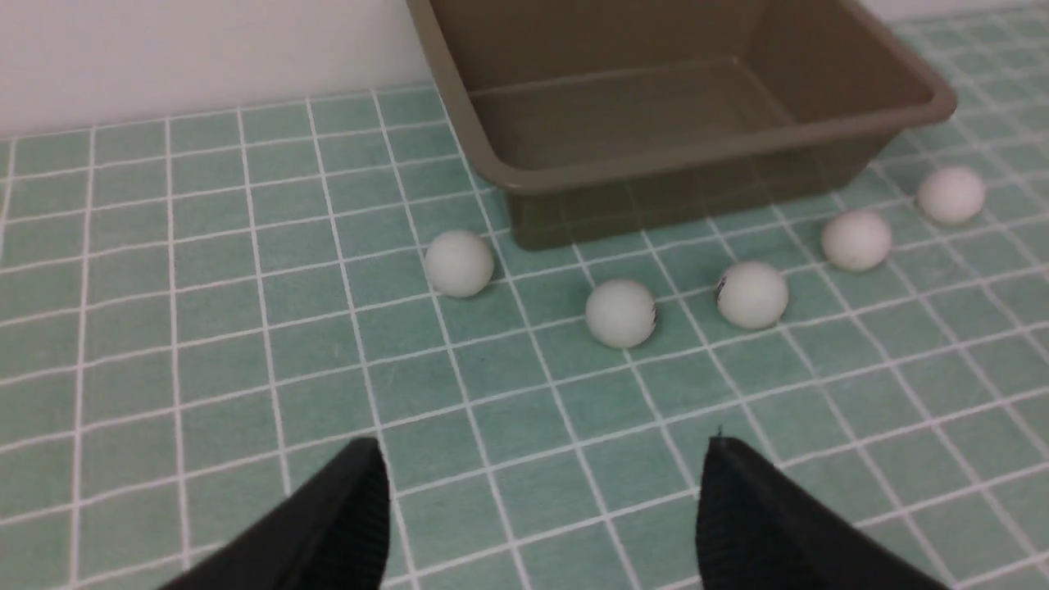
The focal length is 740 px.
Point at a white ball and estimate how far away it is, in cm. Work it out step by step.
Pixel: (460, 265)
Opposite edges: (424, 263), (493, 263)
Span in the image = 493 − 424 = 69 px
Physical span ≈ 3.9 cm
Depth = focal length × physical span / span in the image = 740 × 3.9 / 69 = 41.8 cm
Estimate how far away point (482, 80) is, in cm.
55.7
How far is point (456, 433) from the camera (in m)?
0.382
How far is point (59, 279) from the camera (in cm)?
42.5
